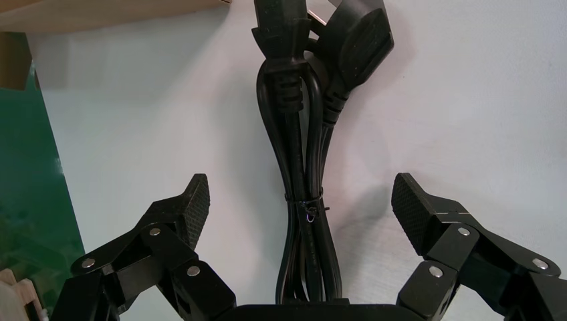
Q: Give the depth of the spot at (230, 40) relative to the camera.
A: 18.7 cm.
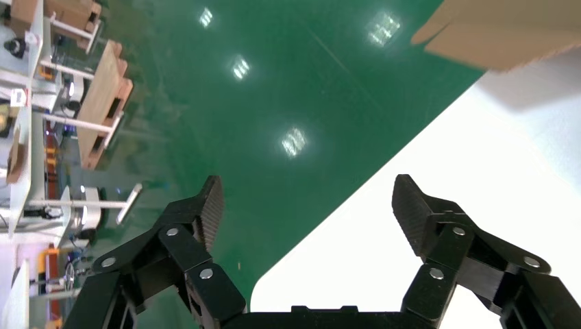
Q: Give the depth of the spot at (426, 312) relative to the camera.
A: 7.3 cm.
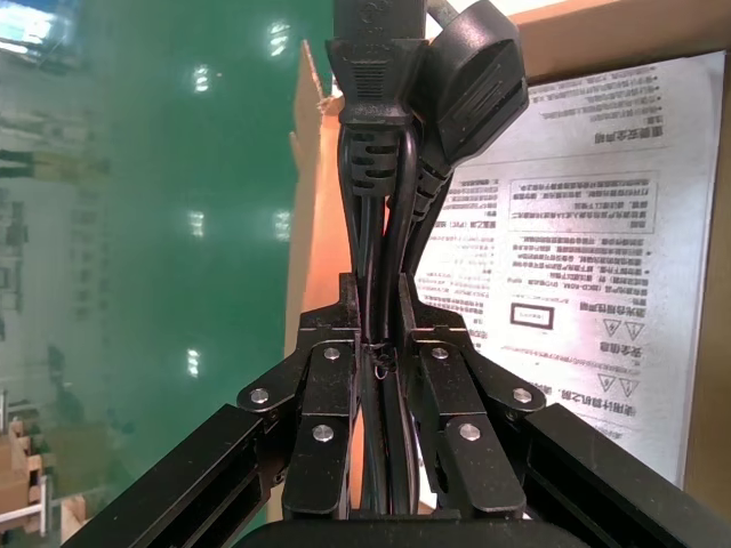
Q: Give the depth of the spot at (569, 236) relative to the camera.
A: 23.0 cm.
